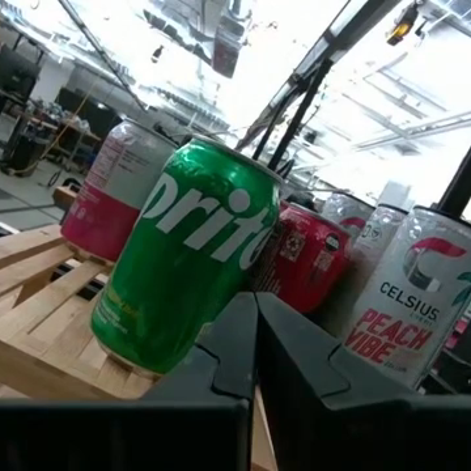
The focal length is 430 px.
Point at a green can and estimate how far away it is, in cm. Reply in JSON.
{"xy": [208, 215], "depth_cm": 20.3}
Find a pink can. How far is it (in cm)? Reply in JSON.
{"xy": [135, 151], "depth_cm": 36.2}
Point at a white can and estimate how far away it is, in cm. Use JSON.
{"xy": [427, 279], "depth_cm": 26.0}
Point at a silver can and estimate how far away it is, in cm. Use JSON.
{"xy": [348, 211], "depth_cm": 37.2}
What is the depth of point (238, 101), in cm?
556.1
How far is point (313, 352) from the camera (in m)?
0.07
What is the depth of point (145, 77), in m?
5.52
